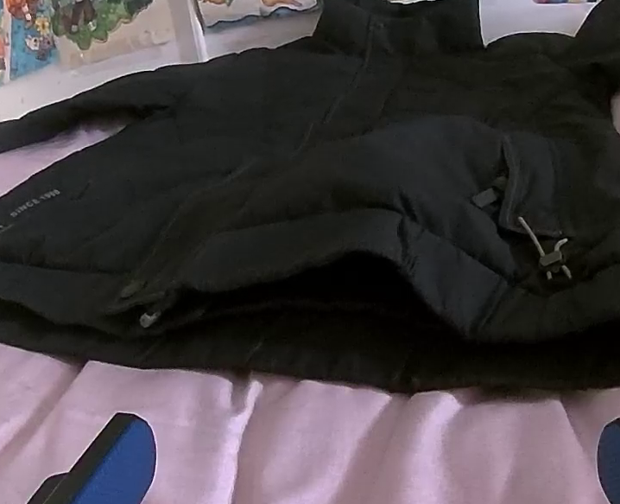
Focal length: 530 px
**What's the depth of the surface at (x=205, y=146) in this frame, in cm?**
48.7 cm

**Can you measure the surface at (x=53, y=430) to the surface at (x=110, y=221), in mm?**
171 mm

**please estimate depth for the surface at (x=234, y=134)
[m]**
0.511 m

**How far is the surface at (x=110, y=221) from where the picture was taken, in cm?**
35.0 cm

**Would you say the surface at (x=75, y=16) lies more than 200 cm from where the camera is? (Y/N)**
N

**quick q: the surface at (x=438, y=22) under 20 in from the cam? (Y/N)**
N

